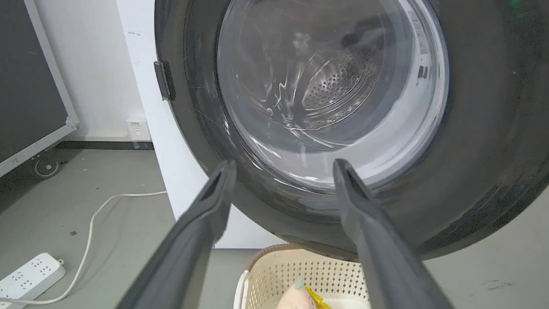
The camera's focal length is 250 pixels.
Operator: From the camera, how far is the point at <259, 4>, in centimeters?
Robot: approximately 38.0 cm
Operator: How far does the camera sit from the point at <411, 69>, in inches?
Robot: approximately 15.7 in
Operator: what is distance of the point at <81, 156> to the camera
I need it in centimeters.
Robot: approximately 114.7 cm
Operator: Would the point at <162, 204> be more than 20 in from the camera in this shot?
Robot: yes
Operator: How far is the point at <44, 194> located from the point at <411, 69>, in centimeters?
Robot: approximately 123.9 cm
